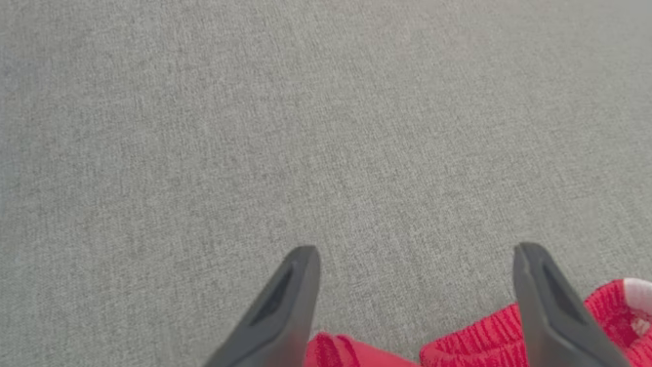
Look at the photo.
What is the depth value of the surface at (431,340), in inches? 7.4 in from the camera.
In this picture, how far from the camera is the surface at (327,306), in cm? About 19.3 cm from the camera.
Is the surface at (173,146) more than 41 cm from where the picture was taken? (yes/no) No.
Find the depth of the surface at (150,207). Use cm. 21.4 cm from the camera.
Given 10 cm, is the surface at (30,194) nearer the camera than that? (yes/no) No.
